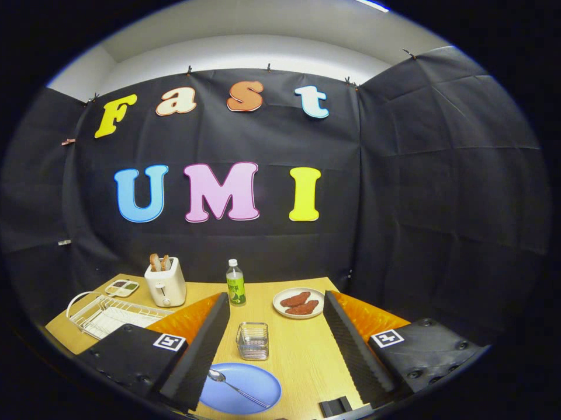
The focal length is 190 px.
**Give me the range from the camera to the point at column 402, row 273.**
Approximately 705 mm

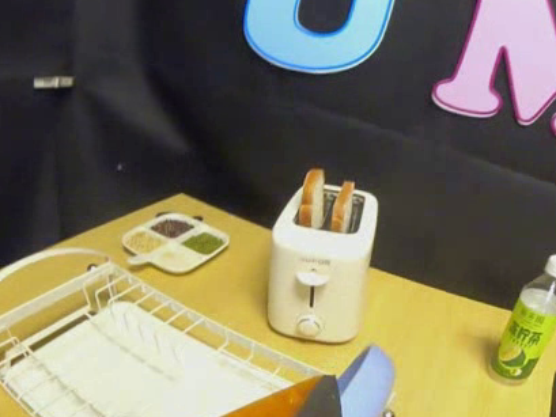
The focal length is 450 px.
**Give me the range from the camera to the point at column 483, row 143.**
Approximately 643 mm

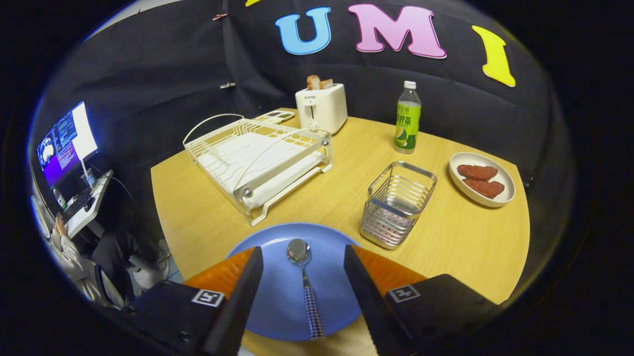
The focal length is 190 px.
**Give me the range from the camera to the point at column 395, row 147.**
Approximately 458 mm

